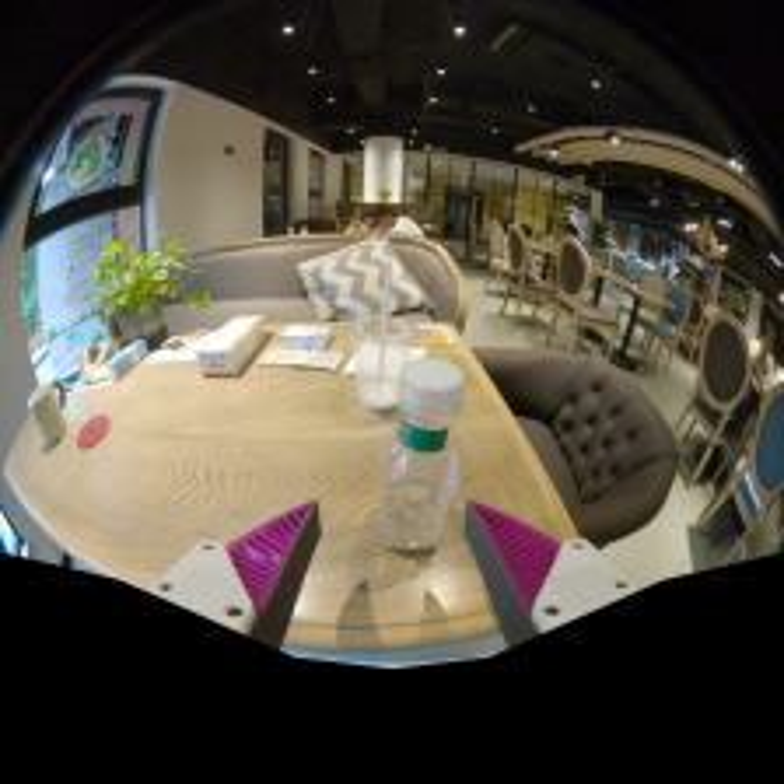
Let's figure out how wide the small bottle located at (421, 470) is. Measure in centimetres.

Probably around 5 cm.

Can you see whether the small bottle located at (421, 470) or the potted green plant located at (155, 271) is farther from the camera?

The potted green plant, it's more distant.

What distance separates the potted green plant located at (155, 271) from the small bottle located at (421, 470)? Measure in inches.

Straight line: 28 in.

